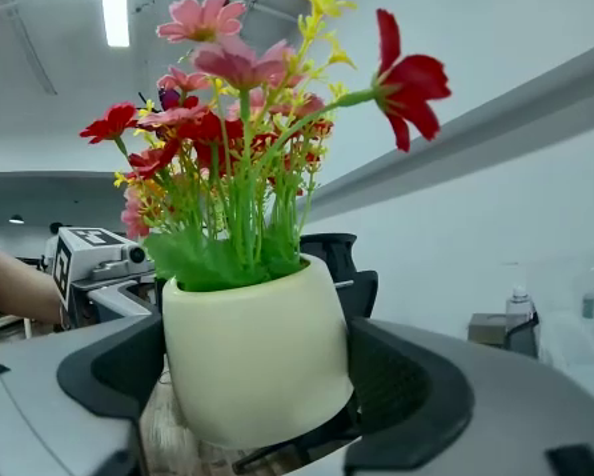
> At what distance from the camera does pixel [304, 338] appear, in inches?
Approximately 2.6 in.
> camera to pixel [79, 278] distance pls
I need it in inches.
4.8 in.
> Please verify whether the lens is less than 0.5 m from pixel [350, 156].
No
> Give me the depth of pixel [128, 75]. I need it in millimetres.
Around 1546 mm.
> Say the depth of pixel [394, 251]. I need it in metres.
Around 0.996 m.
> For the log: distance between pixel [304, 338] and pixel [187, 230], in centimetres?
It's about 6.1 cm.
